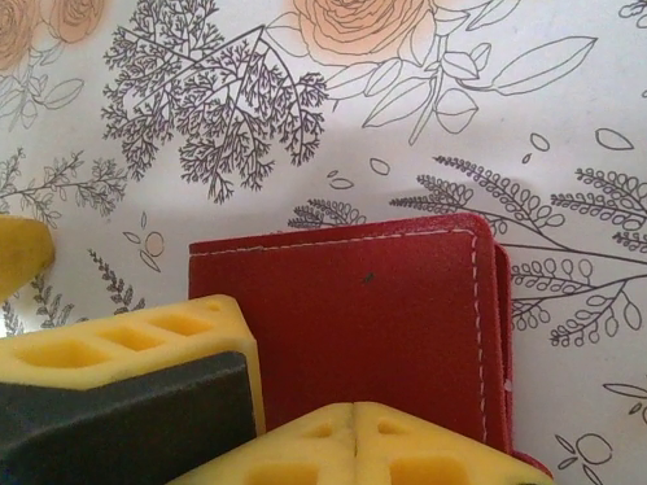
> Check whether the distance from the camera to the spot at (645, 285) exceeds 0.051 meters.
yes
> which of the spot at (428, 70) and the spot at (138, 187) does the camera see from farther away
spot at (138, 187)
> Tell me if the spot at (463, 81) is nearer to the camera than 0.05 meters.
no
